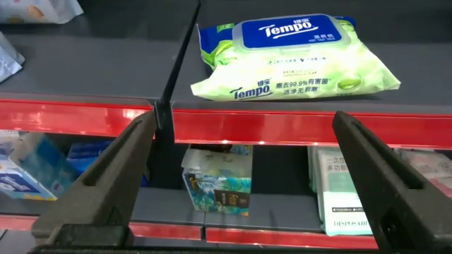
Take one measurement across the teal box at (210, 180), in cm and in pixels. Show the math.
Real size ≈ 13.4 cm
Edge pixels: (184, 180), (251, 180)
Apparent size = 251 - 184 = 67 px
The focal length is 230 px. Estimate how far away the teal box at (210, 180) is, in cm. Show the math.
Depth = focal length · real size / apparent size = 230 · 13.4 / 67 = 46.0 cm
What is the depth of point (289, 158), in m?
0.676
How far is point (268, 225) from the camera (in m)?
0.562
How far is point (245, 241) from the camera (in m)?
0.581
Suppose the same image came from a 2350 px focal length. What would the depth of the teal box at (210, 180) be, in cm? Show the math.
Depth = focal length · real size / apparent size = 2350 · 13.4 / 67 = 470.0 cm
